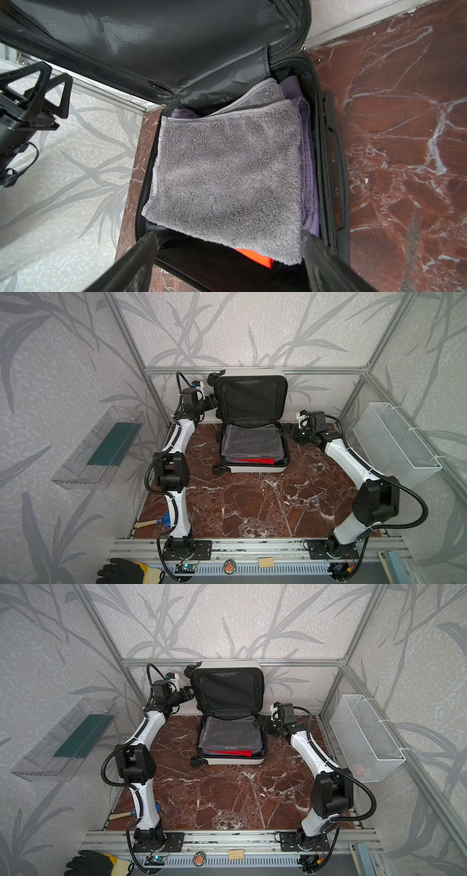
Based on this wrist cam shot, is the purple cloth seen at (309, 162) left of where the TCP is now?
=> no
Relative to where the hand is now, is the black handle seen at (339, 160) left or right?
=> right
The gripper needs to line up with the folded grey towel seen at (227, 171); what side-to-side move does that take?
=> 0.3 centimeters right
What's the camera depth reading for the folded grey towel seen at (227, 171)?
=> around 25.7 centimeters
